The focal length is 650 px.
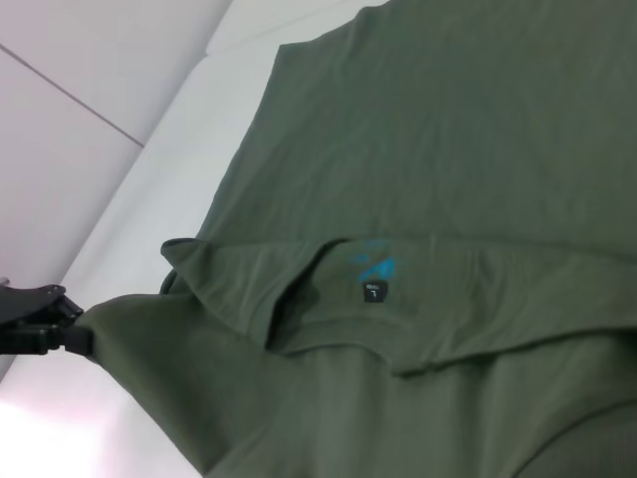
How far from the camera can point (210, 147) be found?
0.75m

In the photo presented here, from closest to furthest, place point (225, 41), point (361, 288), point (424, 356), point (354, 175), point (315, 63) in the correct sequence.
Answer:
point (424, 356) < point (361, 288) < point (354, 175) < point (315, 63) < point (225, 41)

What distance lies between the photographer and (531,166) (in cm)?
36.2

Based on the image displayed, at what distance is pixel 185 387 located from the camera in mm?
454

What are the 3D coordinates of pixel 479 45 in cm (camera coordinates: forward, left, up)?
(45.8, -11.3, 13.5)

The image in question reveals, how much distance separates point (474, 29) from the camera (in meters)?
0.47

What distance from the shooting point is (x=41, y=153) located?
2.942 ft

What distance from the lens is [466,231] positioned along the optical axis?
37.1cm

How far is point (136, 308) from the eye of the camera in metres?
0.50

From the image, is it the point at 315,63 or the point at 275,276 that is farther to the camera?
the point at 315,63

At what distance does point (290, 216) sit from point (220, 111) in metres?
0.32

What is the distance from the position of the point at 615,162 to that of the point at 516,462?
0.499 feet

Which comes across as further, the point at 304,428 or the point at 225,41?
the point at 225,41

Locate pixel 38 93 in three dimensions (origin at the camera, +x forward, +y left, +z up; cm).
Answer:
(88.7, 37.2, 19.4)

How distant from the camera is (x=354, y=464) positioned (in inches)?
13.47

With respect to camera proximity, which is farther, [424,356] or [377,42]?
[377,42]

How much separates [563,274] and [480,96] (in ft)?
0.53

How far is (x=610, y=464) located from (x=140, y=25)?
0.89m

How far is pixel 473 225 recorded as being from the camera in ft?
1.22

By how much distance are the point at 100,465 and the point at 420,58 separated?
0.42m

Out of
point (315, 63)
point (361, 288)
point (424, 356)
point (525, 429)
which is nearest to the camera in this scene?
point (525, 429)

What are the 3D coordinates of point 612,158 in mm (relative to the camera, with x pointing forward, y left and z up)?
(324, -145, 40)

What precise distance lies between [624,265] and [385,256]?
0.15 metres
